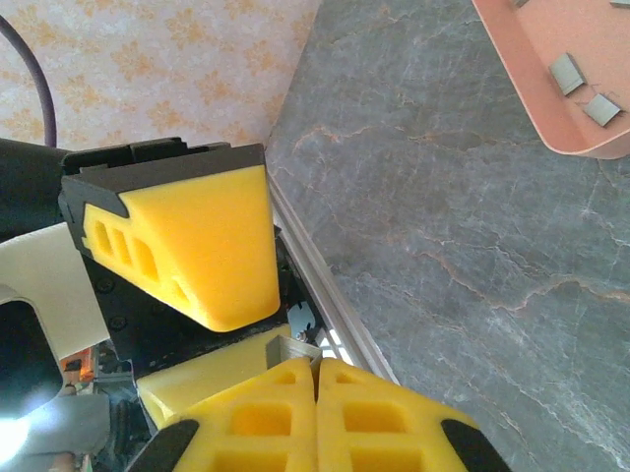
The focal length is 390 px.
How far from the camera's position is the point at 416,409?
0.066 metres

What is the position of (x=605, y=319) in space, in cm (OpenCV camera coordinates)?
(16.3, 4.9, 21.6)

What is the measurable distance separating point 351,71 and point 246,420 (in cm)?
46.0

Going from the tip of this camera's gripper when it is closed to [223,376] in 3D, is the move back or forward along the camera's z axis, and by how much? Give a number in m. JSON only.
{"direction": "forward", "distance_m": 0.038}

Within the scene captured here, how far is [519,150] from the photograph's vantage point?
0.272m

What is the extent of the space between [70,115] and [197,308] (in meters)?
0.649

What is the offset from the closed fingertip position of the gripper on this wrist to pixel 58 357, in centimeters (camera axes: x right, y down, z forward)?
(-9.7, 1.1, 4.9)

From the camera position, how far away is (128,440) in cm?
47.5

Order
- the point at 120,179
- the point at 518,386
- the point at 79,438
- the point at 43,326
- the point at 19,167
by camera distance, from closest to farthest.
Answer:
the point at 120,179, the point at 43,326, the point at 19,167, the point at 518,386, the point at 79,438

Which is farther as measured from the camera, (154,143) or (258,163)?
(154,143)

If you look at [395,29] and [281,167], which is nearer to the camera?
[395,29]

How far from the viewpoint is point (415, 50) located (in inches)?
14.74

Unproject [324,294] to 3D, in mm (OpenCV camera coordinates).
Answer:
(6, 74, 460)

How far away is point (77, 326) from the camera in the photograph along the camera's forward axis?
143 mm

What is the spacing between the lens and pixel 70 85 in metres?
0.562

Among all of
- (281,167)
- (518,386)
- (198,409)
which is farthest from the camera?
(281,167)

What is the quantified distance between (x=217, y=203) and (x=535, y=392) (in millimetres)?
253

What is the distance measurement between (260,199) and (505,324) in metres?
0.241

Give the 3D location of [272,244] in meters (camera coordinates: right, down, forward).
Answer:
(-0.010, 0.003, 0.086)

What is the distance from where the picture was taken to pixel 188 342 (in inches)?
5.88

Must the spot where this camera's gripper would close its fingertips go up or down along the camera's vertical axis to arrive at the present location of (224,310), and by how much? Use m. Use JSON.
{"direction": "up", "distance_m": 0.019}

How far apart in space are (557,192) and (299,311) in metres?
0.329

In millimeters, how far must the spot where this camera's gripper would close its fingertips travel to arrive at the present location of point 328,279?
363

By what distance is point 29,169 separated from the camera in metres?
0.178

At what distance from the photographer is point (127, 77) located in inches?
23.05

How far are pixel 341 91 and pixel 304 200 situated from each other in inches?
5.81

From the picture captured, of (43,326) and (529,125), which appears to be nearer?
(43,326)
